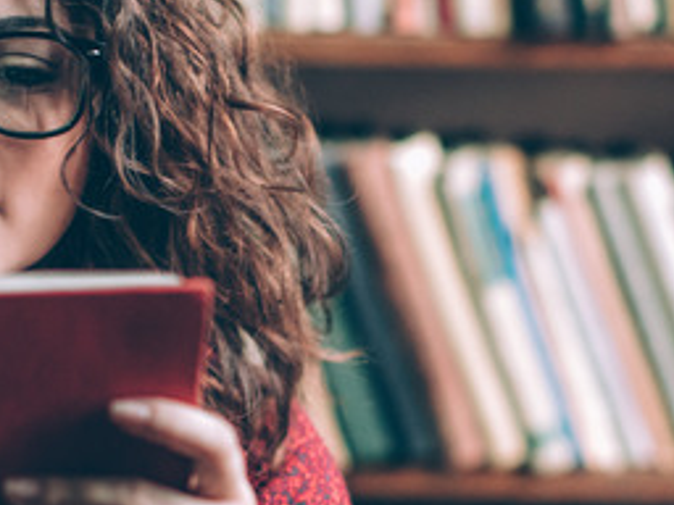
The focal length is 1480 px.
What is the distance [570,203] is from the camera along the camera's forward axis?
1400 millimetres

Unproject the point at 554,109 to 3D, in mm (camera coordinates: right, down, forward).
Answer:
(245, -161, 1672)

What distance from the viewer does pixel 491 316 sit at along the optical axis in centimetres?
139

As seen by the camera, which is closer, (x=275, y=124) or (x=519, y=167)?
(x=275, y=124)

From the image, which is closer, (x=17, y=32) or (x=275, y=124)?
(x=17, y=32)

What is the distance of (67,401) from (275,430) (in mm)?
350

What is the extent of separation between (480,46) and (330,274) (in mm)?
303

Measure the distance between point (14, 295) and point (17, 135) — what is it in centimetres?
26

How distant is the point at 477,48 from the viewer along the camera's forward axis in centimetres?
136

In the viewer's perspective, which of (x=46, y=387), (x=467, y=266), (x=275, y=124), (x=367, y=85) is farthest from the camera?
(x=367, y=85)

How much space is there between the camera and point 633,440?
1.40m

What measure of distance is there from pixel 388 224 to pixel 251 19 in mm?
258

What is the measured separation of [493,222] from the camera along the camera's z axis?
4.55 ft

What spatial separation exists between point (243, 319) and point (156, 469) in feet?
1.22

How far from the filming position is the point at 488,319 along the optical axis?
139 cm

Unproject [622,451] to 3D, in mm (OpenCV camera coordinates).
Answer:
(273, 190, 1405)

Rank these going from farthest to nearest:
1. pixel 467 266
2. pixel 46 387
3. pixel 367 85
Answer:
pixel 367 85
pixel 467 266
pixel 46 387

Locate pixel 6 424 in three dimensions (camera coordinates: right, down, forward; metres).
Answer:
(-0.14, 0.07, 0.63)

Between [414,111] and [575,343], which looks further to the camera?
[414,111]

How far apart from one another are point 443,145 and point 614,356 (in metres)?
0.32

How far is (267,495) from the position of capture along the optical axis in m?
0.97

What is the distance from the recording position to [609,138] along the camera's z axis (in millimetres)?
1677

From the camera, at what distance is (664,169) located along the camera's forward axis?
1436mm
